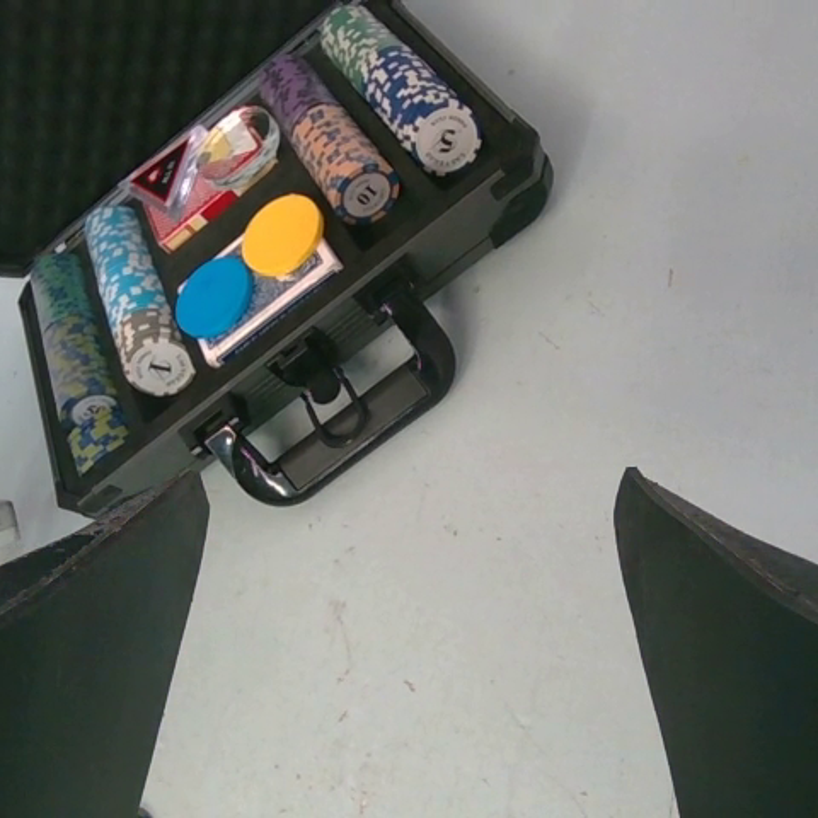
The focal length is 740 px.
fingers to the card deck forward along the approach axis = 8.3 in
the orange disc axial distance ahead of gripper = 9.7 in
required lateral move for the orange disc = left
